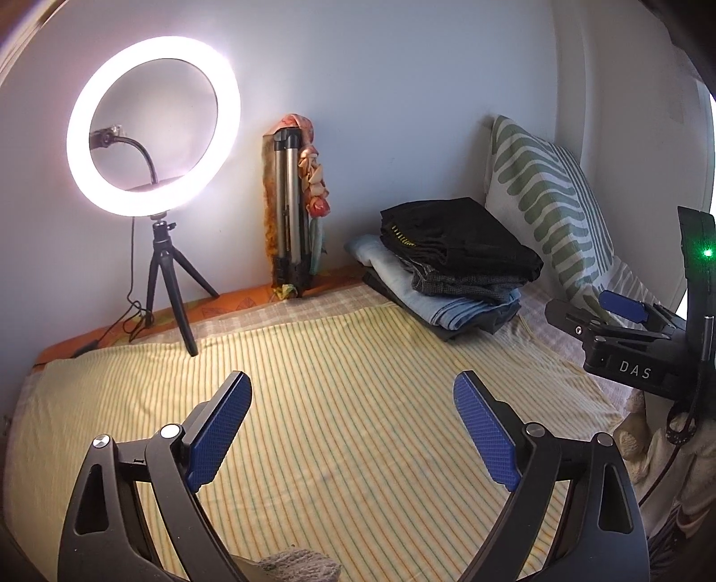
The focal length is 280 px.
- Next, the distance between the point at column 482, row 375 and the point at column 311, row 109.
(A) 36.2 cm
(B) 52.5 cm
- B
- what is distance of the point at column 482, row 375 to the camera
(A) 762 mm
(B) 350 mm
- B
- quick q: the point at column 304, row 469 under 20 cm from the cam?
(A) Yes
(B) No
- B
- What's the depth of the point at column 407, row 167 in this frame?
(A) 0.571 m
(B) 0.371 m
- A
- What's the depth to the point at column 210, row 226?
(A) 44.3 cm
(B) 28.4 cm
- A
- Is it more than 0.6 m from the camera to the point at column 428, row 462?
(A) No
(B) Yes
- A
